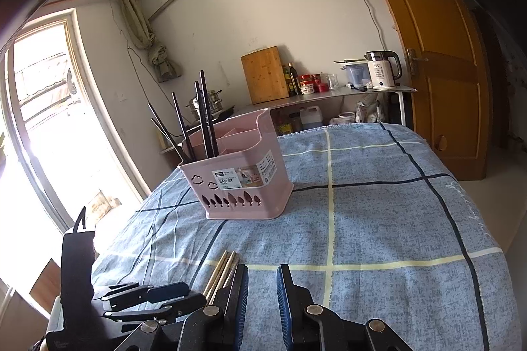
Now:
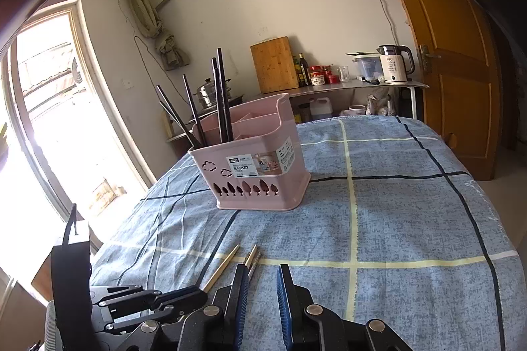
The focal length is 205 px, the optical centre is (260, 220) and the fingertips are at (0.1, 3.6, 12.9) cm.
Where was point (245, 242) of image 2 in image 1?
[231, 249]
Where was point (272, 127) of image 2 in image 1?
[252, 142]
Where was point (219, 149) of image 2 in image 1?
[206, 164]
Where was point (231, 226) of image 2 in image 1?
[218, 235]
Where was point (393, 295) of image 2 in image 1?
[367, 295]
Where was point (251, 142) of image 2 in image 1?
[234, 157]
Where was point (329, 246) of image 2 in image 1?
[307, 251]
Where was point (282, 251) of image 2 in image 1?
[264, 257]
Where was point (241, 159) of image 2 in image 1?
[226, 173]
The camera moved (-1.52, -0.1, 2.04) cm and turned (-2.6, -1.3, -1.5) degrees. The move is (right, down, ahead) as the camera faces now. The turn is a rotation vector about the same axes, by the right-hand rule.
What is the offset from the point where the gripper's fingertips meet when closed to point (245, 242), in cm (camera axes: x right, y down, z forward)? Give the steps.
Same point in image 1: (231, 249)
Lens distortion: small
Corrected for the turn = (231, 249) rotated by (2.6, 1.3, 1.5) degrees = (235, 239)
Parallax in x = 235 - 245 = -10 px
Pixels from centre = 235 - 260 = -25 px
Depth = (focal length * move right - pixels from centre * move ahead) / parallax = (205 * (-1.52) - (-25) * 2.04) / (-10) = (-311.6 - (-51)) / (-10) = -260.6 / (-10) = 26.1 cm
Right of the camera = (x - centre x) * depth / focal length = (245 - 260) * 26.1 / 205 = -1.9 cm
Down from the camera = (y - centre y) * depth / focal length = (242 - 220) * 26.1 / 205 = 2.8 cm
From the fingertips = (right, down, depth) - fingertips = (-1.9, 2.8, 26.1) - (0.1, 3.6, 12.9) = (-2.0, -0.8, 13.2) cm
Between the fingers? no
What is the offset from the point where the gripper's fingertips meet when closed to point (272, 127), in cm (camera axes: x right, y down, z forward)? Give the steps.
Same point in image 1: (252, 142)
Lens distortion: too large to triangulate
Depth ≈ 24.5 cm
Right of the camera ≈ 1.5 cm
Down from the camera ≈ -12.0 cm
From the fingertips = (right, down, depth) - fingertips = (1.5, -12.0, 24.5) - (0.1, 3.6, 12.9) = (1.4, -15.6, 11.6) cm
Between the fingers? no
